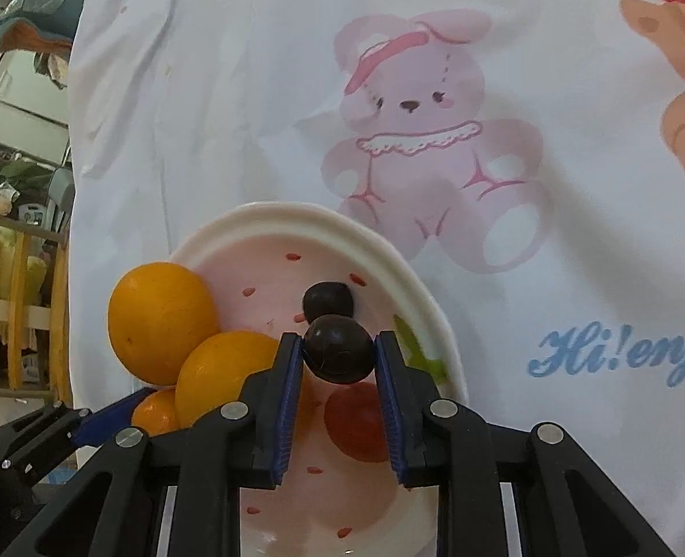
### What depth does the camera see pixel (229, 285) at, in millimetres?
About 189 mm

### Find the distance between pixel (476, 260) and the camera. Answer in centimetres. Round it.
About 13 cm

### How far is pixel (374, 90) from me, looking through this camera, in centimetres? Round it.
About 16 cm

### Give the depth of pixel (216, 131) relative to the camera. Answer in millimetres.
About 203 mm

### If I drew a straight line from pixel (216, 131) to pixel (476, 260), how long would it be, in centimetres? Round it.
About 17 cm

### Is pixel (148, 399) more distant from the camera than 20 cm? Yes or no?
No

